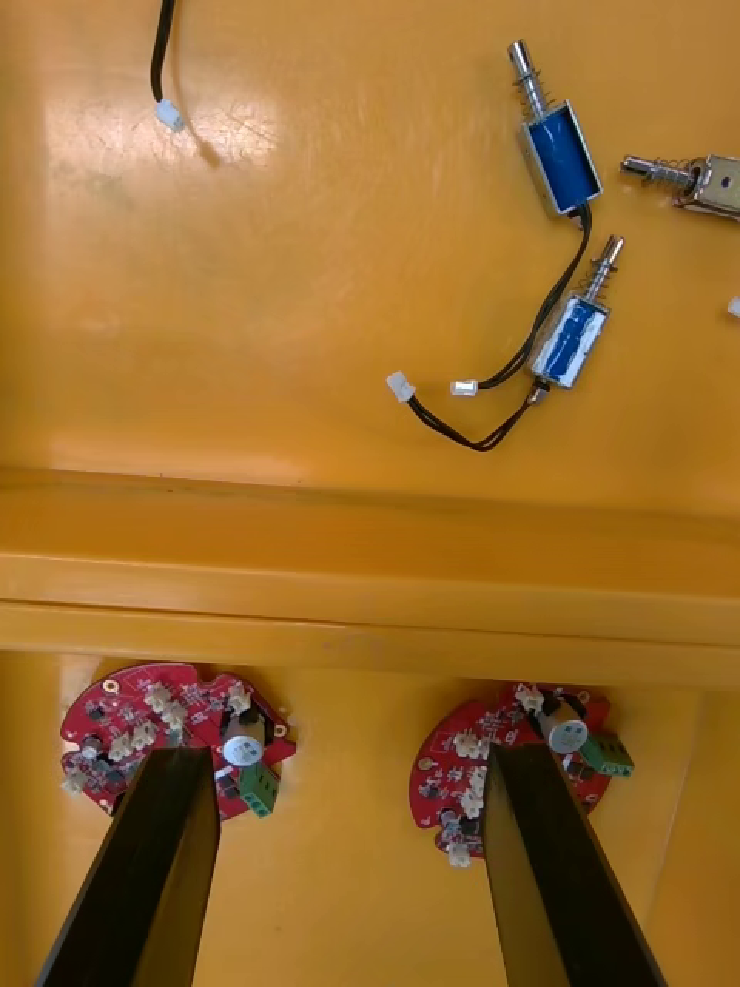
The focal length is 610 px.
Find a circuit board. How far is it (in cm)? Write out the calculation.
Location: (107, 717)
Endpoints: (60, 734), (294, 746)
Apparent span = sqrt((294 - 60)^2 + (746 - 734)^2) = 234 px
Actual span: about 9.6 cm
Distance = focal length * actual span / apparent span = 610 * 9.6 / 234 = 25.0 cm
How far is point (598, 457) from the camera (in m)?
0.226
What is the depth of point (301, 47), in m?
0.190
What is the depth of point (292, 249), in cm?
20.6
